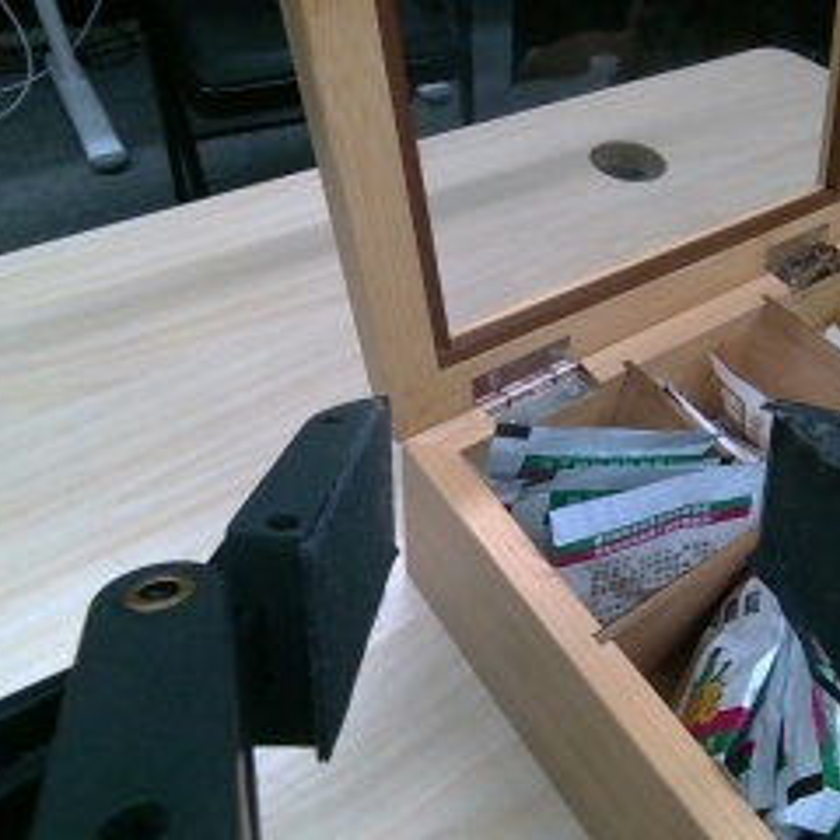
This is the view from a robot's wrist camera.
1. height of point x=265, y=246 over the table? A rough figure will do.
0 centimetres
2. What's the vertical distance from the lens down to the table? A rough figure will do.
25 centimetres
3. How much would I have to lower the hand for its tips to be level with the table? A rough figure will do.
16 centimetres
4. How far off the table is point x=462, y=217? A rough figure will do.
12 centimetres
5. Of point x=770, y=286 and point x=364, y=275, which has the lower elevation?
Point x=770, y=286
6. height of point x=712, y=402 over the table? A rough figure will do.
4 centimetres
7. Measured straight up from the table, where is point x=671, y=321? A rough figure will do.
7 centimetres
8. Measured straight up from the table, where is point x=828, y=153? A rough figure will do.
10 centimetres
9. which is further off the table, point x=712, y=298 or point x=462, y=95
Point x=462, y=95
